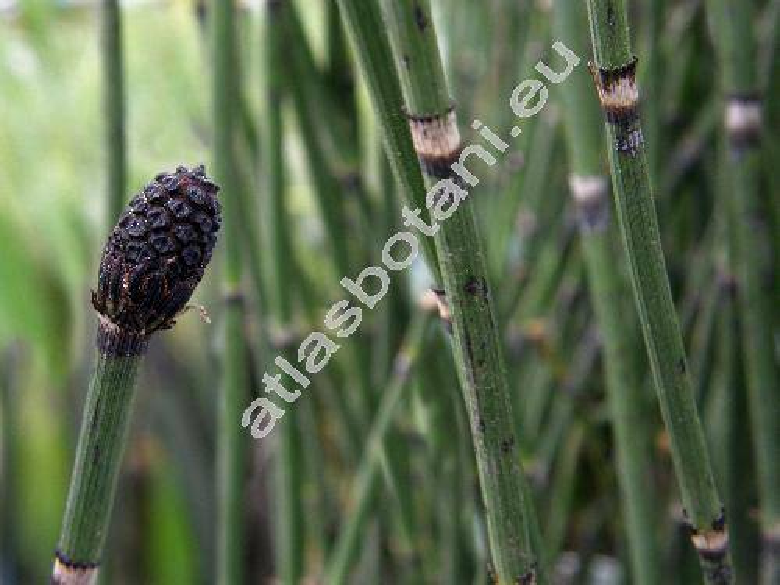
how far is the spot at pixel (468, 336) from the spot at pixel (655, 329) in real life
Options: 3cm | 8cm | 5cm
3cm
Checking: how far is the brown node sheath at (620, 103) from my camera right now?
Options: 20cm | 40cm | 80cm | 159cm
20cm
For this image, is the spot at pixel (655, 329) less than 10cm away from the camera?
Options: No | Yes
No
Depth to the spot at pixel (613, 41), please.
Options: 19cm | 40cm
19cm
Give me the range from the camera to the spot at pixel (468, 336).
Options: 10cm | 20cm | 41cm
20cm
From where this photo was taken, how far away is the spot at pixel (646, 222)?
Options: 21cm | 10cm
21cm
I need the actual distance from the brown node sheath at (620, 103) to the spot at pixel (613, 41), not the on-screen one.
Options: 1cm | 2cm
1cm
